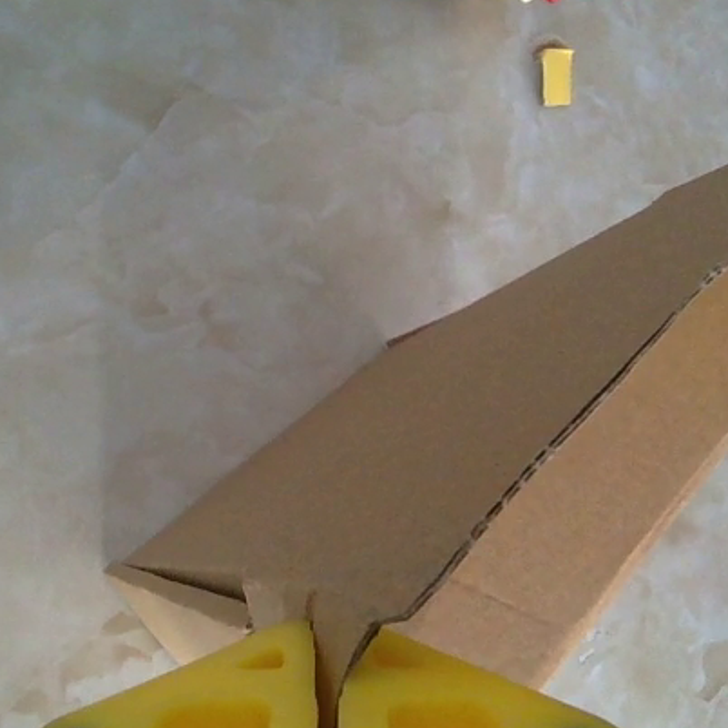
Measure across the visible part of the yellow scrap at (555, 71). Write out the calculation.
True size: about 3.0 cm
Edges: (555, 47), (555, 105)
Size in pixels = 105 - 47 = 58 px
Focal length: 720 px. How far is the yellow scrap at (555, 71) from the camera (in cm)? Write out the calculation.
Distance = focal length * true size / size in pixels = 720 * 3.0 / 58 = 37.2 cm
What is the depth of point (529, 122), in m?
0.381
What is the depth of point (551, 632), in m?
0.133
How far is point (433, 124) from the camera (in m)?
0.350
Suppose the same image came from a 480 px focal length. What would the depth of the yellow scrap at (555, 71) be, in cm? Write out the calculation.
Distance = focal length * true size / size in pixels = 480 * 3.0 / 58 = 24.8 cm
